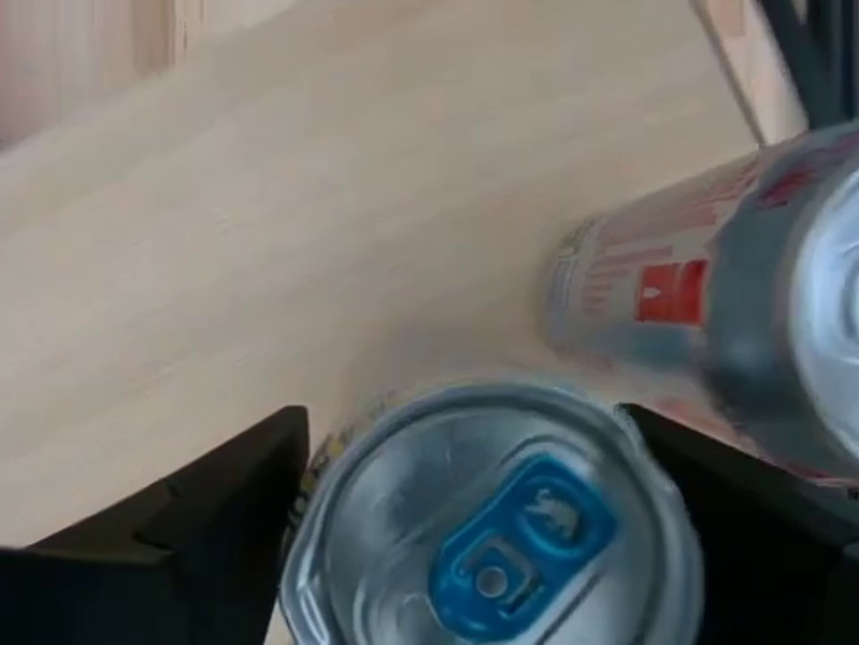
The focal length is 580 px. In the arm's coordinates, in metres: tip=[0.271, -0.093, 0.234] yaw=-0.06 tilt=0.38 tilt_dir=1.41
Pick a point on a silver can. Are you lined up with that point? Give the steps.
Silver can: pixel (496, 529)
Spot straight below the gripper: (466, 425)
Offset right in the image ≈ -0.002 m
Offset up in the image ≈ -0.007 m
Image right, in the arm's axes = (cos(yaw), sin(yaw)) = (cos(-0.06), sin(-0.06)) = (0.998, -0.060)
Image up, in the arm's axes = (-sin(yaw), cos(yaw)) = (0.060, 0.998)
Move = offset right * image right + offset up * image up = -0.002 * (0.998, -0.060) + (-0.007) * (0.060, 0.998) = (-0.002, -0.007) m
New position = tip + move = (0.271, -0.093) + (-0.002, -0.007) = (0.269, -0.100) m
Length of the move = sqrt((-0.002)^2 + (-0.007)^2) = 0.007 m
Lined up (within 0.02 m)? 0.007 < 0.02, so yes
